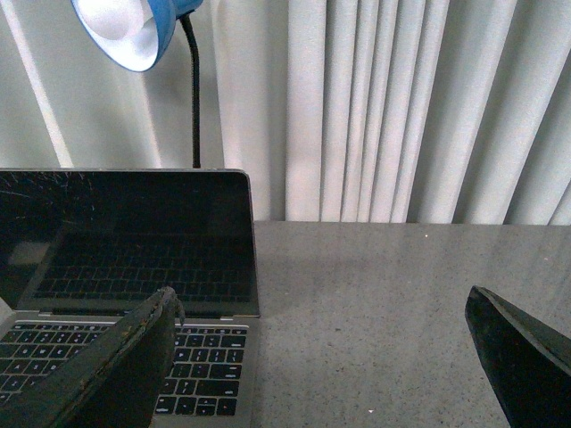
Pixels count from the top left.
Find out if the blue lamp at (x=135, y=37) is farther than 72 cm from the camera No
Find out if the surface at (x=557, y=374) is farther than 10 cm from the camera No
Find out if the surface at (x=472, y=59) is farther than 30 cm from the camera Yes
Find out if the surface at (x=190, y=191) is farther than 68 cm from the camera No
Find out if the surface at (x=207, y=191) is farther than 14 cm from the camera Yes
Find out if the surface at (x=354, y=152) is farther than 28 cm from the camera Yes
